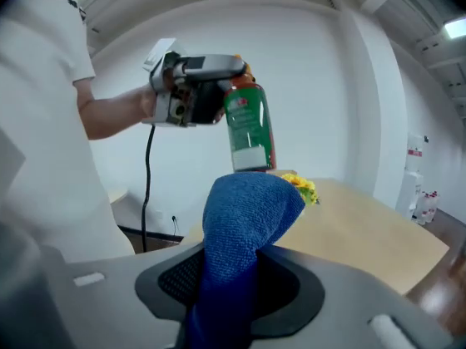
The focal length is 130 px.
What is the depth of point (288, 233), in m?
0.38
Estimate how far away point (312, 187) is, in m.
0.43
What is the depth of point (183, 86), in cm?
17.0
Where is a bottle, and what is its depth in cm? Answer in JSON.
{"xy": [248, 129], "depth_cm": 13.6}
